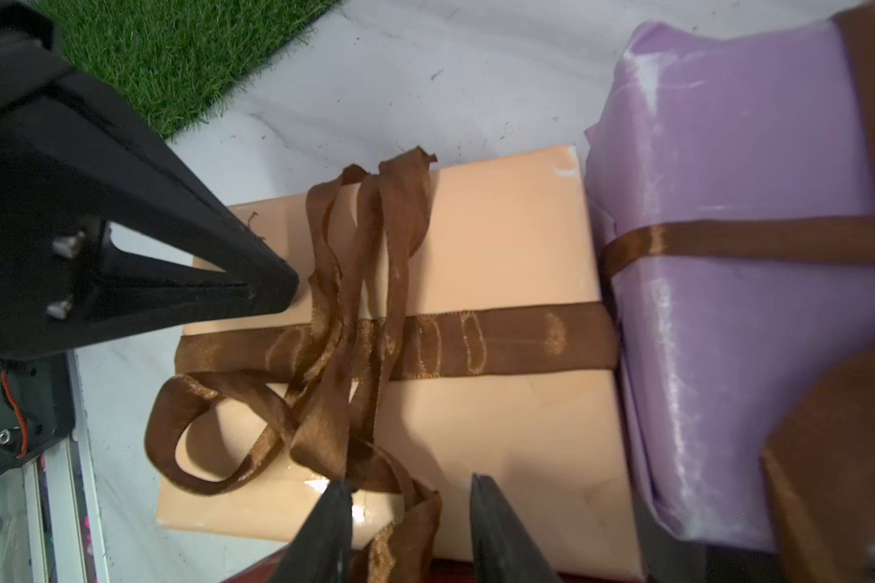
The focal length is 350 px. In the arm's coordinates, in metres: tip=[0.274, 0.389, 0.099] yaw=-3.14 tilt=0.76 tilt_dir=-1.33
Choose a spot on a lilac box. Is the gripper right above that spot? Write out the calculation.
Lilac box: pixel (728, 133)
Going straight down, the gripper lands at: (413, 492)
Offset right in the picture: about 0.092 m
Offset up in the picture: about 0.093 m
Picture right, in the arm's axes = (cos(yaw), sin(yaw)) = (cos(-3.14), sin(-3.14)) = (-1.000, -0.002)
Picture up, in the arm's axes = (-sin(yaw), cos(yaw)) = (0.002, -1.000)
Move = offset right * picture right + offset up * picture up = 0.092 * (-1.000, -0.002) + 0.093 * (0.002, -1.000) = (-0.092, -0.093) m
Goal = tip + move = (0.274, 0.389) + (-0.092, -0.093) = (0.182, 0.296) m
Length of the move = sqrt((-0.092)^2 + (-0.093)^2) = 0.131 m
Lined up (within 0.02 m)? 0.131 >= 0.02, so no
